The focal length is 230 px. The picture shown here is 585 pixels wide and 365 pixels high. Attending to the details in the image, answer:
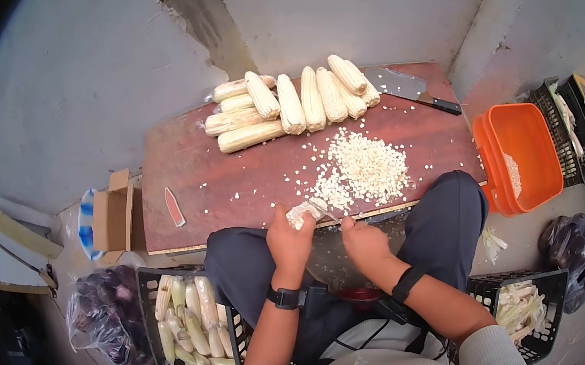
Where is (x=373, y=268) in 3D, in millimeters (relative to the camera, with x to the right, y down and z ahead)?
(132, 143, 342)

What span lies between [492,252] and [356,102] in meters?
0.81

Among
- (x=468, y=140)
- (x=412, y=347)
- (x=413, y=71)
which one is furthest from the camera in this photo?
(x=413, y=71)

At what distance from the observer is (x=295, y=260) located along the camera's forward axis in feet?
1.20

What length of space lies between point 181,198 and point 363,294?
552mm

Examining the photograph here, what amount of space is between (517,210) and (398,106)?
433 millimetres

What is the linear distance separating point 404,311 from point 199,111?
70.2 cm

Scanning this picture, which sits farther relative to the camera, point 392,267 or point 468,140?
point 468,140

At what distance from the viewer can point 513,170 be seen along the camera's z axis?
55.5 cm

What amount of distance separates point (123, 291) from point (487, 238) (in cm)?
149.1

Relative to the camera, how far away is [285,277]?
14.11 inches

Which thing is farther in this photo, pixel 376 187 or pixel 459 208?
pixel 376 187

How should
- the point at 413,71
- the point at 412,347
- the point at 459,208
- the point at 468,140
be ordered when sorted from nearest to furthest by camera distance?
the point at 412,347
the point at 459,208
the point at 468,140
the point at 413,71

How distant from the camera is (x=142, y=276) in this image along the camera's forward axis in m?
0.60

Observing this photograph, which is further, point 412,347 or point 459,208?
point 459,208

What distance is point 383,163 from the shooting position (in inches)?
19.68

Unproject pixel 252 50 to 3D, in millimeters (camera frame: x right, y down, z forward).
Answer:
(-105, -322, 487)

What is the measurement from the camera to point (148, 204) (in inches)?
23.01

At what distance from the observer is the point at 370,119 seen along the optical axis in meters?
0.54

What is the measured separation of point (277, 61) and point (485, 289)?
91.9 centimetres

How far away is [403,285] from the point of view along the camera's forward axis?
1.002ft

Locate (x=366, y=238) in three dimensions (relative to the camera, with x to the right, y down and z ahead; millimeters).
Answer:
(130, 99, 382)

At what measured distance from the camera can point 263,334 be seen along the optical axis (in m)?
0.32
